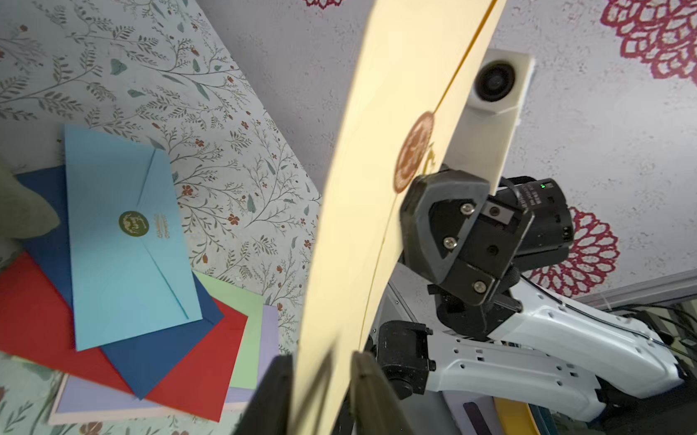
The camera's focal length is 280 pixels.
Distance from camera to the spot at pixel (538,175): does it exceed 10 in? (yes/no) Yes.
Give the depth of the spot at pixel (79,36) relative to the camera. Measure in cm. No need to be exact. About 32 cm.
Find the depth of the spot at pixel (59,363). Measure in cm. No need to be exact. The depth is 21 cm.
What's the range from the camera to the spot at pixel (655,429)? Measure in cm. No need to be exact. Maybe 32 cm.
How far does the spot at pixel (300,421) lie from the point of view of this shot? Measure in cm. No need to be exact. Around 8 cm.
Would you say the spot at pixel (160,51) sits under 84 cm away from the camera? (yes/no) Yes.
